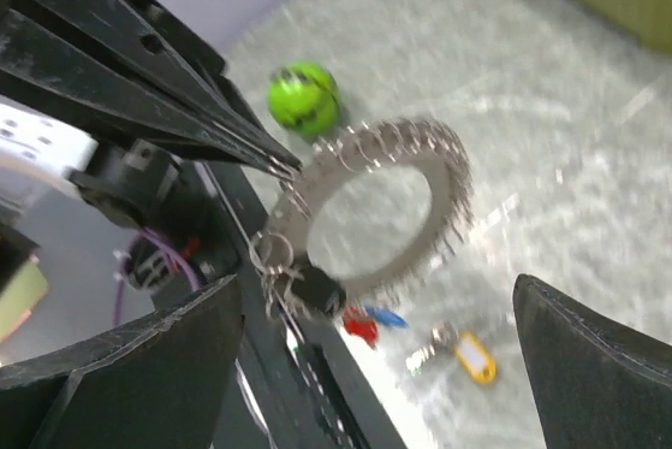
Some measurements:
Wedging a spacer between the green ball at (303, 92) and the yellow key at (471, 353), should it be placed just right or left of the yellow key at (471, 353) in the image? left
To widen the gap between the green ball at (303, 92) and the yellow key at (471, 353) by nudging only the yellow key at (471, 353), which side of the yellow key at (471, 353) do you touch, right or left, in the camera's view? left
